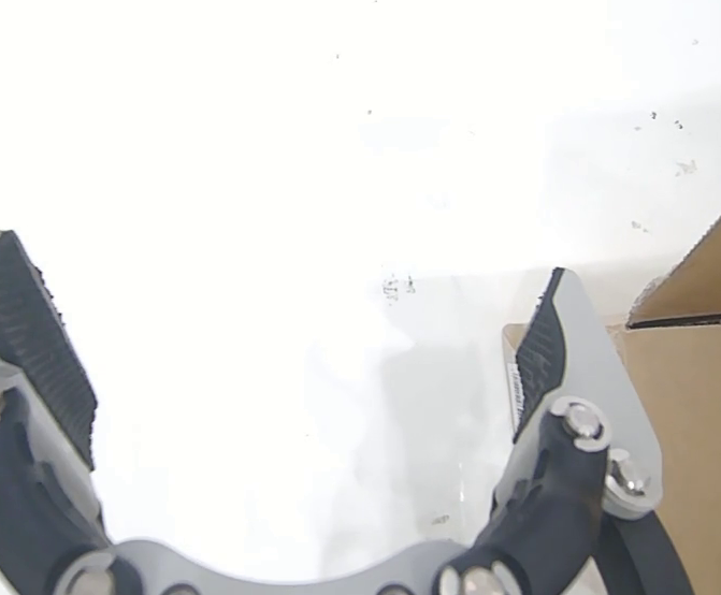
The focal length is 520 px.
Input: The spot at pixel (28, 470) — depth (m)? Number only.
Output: 0.070
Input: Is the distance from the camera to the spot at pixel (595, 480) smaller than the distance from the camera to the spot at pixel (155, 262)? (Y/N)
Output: Y
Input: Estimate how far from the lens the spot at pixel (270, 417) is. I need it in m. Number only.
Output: 0.336
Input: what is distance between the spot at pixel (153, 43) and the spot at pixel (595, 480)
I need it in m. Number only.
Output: 0.415
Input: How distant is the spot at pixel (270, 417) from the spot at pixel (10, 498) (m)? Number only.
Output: 0.274
